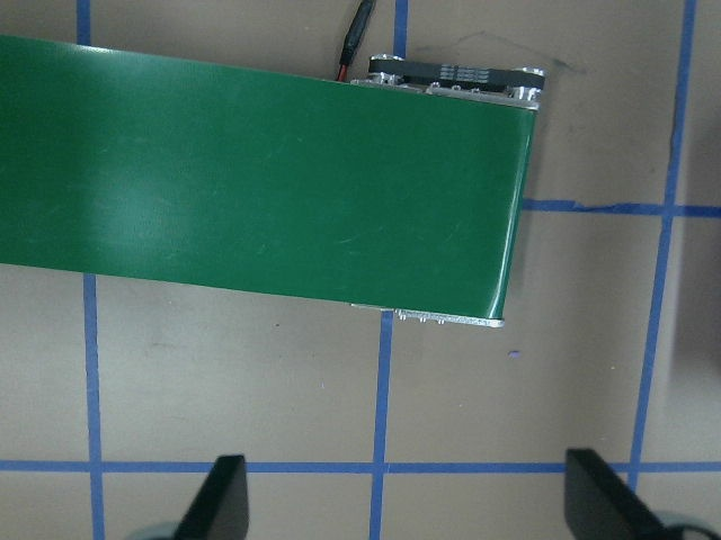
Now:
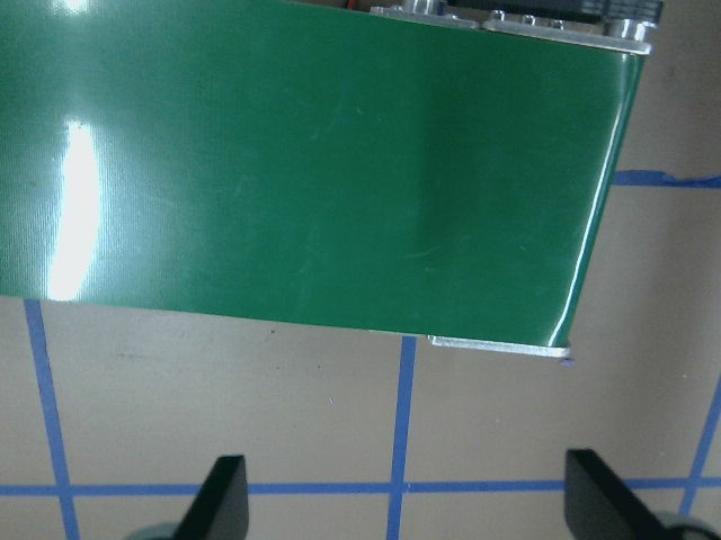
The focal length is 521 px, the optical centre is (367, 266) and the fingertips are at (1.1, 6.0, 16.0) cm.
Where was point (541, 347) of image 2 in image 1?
[480, 318]
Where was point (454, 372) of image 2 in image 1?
[423, 362]
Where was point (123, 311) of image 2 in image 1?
[159, 305]
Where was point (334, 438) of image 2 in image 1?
[325, 420]
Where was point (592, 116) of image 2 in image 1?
[502, 150]
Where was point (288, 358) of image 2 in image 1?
[289, 348]
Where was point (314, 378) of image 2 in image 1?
[310, 365]
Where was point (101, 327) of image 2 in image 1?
[142, 320]
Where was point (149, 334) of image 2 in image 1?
[179, 326]
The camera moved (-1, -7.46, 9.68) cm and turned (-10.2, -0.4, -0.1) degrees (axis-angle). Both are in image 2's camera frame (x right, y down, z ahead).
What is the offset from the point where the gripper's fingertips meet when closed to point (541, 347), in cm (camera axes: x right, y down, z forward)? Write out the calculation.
Same point in image 1: (480, 318)
Lens distortion: small
With the camera's turn undone = (480, 318) rotated by (10.2, 0.4, 0.1) degrees = (484, 225)
Parallax in y = 225 - 347 = -122 px
Pixels from centre = 225 - 266 = -41 px
Depth = (focal length * move down - pixels from centre * move ahead) / parallax = (521 * (-7.46) - (-41) * 9.68) / (-122) = (-3886.66 - (-396.88)) / (-122) = -3489.78 / (-122) = 28.6 cm
Right of the camera = (x - centre x) * depth / focal length = (541 - 367) * 28.6 / 521 = 9.6 cm
Down from the camera = (y - centre y) * depth / focal length = (347 - 266) * 28.6 / 521 = 4.4 cm
Offset = (right, down, depth) - fingertips = (9.6, 4.4, 28.6) - (1.1, 6.0, 16.0) = (8.5, -1.6, 12.6) cm
Between the fingers? no
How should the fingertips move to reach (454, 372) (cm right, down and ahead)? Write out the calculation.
Same point in image 1: (423, 362)
Lens distortion: small
With the camera's turn undone = (423, 362) rotated by (10.2, 0.4, 0.1) degrees = (426, 268)
Parallax in y = 268 - 372 = -104 px
Pixels from centre = 268 - 266 = 2 px
Depth = (focal length * move down - pixels from centre * move ahead) / parallax = (521 * (-7.46) - 2 * 9.68) / (-104) = (-3886.66 - 19.36) / (-104) = -3906.02 / (-104) = 37.6 cm
Right of the camera = (x - centre x) * depth / focal length = (454 - 367) * 37.6 / 521 = 6.3 cm
Down from the camera = (y - centre y) * depth / focal length = (372 - 266) * 37.6 / 521 = 7.6 cm
Offset = (right, down, depth) - fingertips = (6.3, 7.6, 37.6) - (1.1, 6.0, 16.0) = (5.2, 1.6, 21.6) cm
Between the fingers? no
